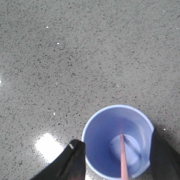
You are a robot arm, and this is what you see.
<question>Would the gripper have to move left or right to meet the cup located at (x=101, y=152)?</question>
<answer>Left</answer>
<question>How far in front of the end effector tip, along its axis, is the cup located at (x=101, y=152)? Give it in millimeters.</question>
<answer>131 mm</answer>
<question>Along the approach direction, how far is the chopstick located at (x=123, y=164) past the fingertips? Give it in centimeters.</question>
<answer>7.8 cm</answer>
